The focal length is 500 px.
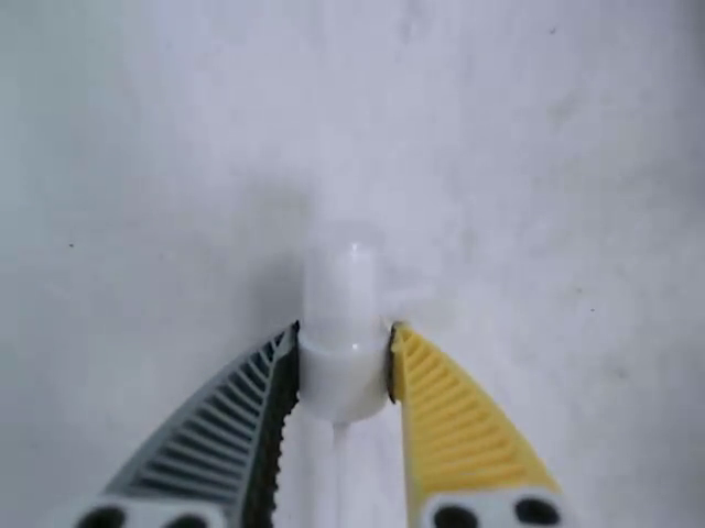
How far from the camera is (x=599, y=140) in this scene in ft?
0.420

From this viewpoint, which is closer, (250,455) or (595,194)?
(250,455)

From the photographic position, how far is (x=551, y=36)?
12.8 centimetres

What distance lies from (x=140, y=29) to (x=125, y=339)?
87 mm

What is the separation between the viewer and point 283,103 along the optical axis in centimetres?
13.5

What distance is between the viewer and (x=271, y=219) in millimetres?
140

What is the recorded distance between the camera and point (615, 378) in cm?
13.6

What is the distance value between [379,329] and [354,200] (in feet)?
0.122

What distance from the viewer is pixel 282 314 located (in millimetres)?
143

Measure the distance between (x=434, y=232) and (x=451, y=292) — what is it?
1.7 centimetres

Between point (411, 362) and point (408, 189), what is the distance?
0.048m

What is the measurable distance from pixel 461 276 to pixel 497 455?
0.191ft

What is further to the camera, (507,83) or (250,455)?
(507,83)

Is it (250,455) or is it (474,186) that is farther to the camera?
(474,186)

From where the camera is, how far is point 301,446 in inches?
5.88

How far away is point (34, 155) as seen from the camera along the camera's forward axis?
0.141 metres

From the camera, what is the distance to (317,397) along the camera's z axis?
121mm

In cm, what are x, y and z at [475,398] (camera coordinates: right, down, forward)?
(2.7, 2.8, 10.0)

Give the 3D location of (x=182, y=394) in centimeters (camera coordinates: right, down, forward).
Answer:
(-4.8, 4.0, 14.8)

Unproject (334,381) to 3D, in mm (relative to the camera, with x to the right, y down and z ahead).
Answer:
(-2, 29, 119)
